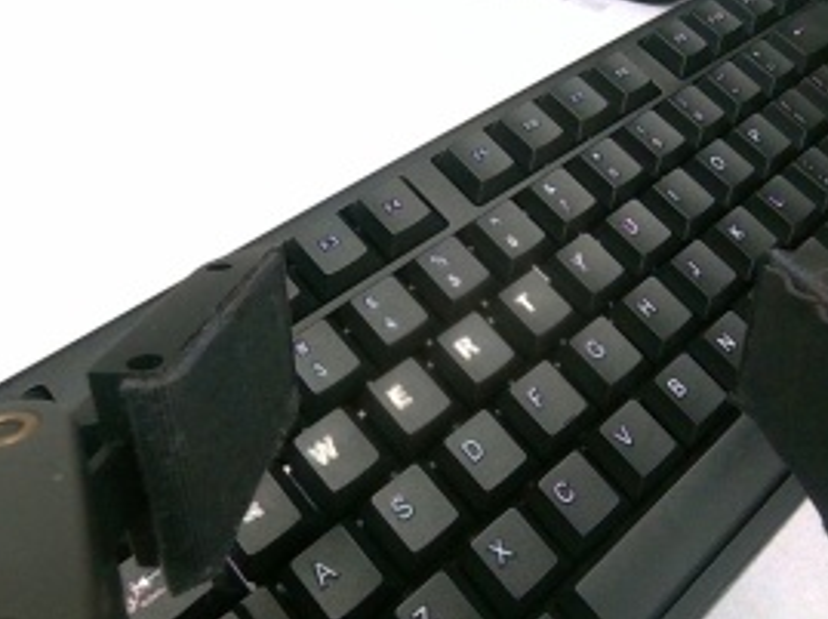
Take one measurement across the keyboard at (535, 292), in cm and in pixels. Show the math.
Real size ≈ 12.6 cm
Edges: (388, 167), (789, 509)
Apparent size = √((789 - 388)² + (509 - 167)²) = 527 px
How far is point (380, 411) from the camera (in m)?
0.140
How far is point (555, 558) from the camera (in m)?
0.132
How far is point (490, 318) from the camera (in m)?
0.156
